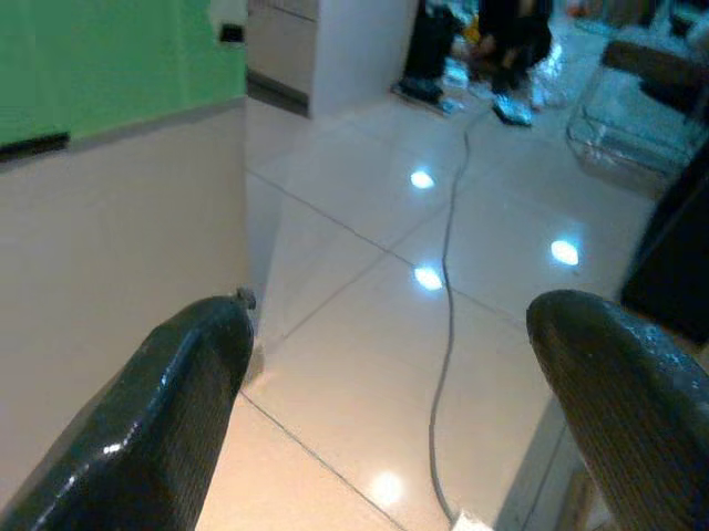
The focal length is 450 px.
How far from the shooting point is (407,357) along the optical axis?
95.7 cm

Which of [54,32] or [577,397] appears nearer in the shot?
[577,397]

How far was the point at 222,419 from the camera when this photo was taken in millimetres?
85

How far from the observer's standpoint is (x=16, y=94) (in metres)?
0.33

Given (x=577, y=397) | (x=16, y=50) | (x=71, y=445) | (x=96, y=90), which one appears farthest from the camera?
(x=96, y=90)

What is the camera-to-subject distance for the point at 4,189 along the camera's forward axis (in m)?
0.36

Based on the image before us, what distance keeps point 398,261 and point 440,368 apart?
0.33 m

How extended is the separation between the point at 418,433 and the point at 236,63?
69.4 cm

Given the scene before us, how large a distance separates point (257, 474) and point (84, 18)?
68.6 centimetres

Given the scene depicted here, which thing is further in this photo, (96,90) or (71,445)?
(96,90)

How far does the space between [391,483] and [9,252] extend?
66.4cm

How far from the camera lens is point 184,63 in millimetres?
434

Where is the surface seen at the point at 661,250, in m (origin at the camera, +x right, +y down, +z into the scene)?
(0.691, -0.040, 1.015)

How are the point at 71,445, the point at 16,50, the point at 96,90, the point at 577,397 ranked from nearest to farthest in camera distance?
the point at 71,445, the point at 577,397, the point at 16,50, the point at 96,90

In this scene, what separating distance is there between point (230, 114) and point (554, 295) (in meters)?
0.50

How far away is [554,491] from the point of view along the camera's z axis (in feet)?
2.67

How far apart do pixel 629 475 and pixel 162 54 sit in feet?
1.54

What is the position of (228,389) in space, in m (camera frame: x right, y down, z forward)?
(-0.025, 0.024, 0.088)

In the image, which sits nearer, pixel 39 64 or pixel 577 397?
pixel 577 397

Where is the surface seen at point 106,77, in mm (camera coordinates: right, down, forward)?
(-216, -163, 381)

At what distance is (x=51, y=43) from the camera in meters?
0.33

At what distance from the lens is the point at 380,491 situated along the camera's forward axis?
0.78 metres

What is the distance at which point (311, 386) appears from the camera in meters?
0.88
